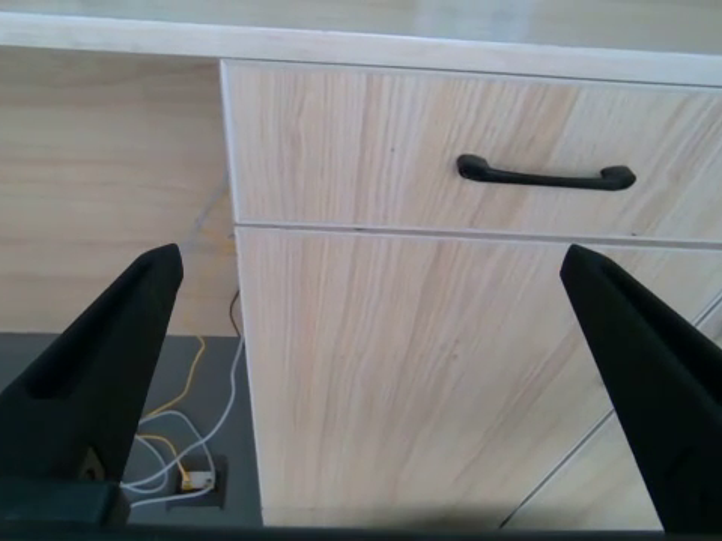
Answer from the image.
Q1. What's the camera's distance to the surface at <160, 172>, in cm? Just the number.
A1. 85.9

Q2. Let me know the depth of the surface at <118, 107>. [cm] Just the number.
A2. 77.3

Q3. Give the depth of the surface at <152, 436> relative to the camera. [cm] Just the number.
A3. 102.3

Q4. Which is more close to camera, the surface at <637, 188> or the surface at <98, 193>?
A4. surface at <637, 188>

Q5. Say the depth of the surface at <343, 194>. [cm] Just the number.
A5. 38.7

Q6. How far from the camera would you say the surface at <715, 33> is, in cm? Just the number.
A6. 33.8

